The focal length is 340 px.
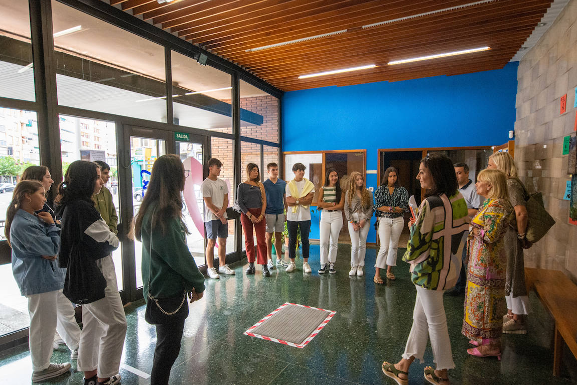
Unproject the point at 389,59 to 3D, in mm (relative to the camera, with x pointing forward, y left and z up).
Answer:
(5803, -1683, 2223)

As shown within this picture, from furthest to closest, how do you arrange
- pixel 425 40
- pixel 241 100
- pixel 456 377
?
1. pixel 241 100
2. pixel 425 40
3. pixel 456 377

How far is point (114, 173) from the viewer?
12.9 ft

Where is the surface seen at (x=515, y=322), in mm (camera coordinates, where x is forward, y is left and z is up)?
(3350, -2215, -1273)

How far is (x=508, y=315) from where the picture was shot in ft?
11.6

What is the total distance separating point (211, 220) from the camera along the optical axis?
5.09 metres

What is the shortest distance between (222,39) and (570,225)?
480cm

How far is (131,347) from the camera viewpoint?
2.99 m

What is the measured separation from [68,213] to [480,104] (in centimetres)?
696

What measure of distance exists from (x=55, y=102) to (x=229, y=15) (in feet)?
7.20

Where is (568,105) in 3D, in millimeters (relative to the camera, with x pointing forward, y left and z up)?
(3666, -2925, 908)

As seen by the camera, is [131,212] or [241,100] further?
[241,100]

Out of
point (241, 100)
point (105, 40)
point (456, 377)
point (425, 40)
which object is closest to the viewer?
point (456, 377)

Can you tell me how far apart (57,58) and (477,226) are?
13.7 feet

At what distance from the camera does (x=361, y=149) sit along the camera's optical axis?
7358 millimetres

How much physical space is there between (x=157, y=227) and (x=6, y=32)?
274cm

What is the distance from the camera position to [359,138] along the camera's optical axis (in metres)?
7.37

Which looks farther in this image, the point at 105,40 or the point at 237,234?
the point at 237,234

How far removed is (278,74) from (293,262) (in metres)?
3.63

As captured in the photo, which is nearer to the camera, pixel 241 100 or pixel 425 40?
pixel 425 40

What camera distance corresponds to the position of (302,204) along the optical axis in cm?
535

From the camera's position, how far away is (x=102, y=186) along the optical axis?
3.43 meters

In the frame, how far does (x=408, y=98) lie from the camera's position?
276 inches
